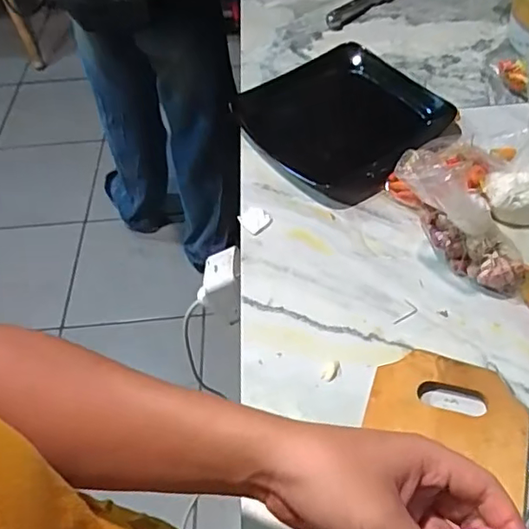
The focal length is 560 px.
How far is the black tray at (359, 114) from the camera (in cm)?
70.8
